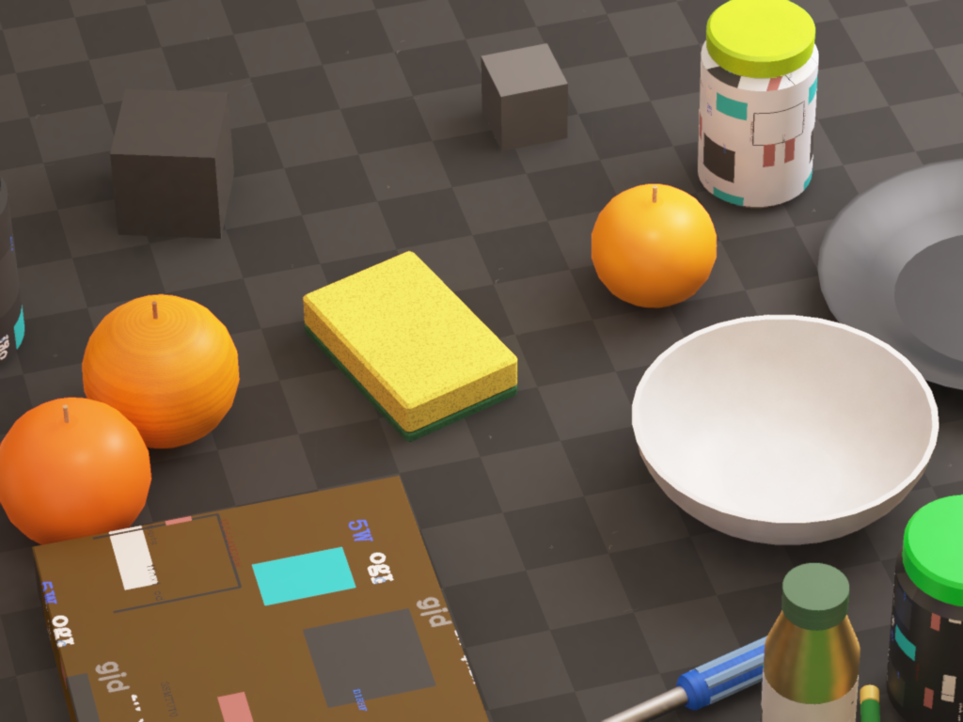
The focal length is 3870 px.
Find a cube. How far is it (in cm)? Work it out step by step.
Position in the image: (524, 97)
Edges: (516, 50), (534, 144)
Apparent size = √((534 − 516)² + (144 − 50)²) = 96 px
Real size ≈ 5.4 cm
Depth = focal length × real size ÷ apparent size = 3870 × 5.4 ÷ 96 = 217.7 cm
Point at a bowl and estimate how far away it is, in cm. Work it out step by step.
Position in the image: (784, 428)
Edges: (634, 430), (938, 430)
Apparent size = 938 − 634 = 304 px
Real size ≈ 15.2 cm
Depth = focal length × real size ÷ apparent size = 3870 × 15.2 ÷ 304 = 193.5 cm
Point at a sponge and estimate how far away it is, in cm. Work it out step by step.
Position in the image: (410, 346)
Edges: (360, 391), (459, 299)
Apparent size = √((459 − 360)² + (391 − 299)²) = 135 px
Real size ≈ 7.4 cm
Depth = focal length × real size ÷ apparent size = 3870 × 7.4 ÷ 135 = 212.1 cm
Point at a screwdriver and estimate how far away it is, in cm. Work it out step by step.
Position in the image: (702, 684)
Edges: (681, 675), (696, 708)
Apparent size = √((696 − 681)² + (708 − 675)²) = 36 px
Real size ≈ 1.8 cm
Depth = focal length × real size ÷ apparent size = 3870 × 1.8 ÷ 36 = 193.5 cm
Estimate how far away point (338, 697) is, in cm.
183.4
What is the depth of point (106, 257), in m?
2.127
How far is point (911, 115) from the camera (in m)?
2.210
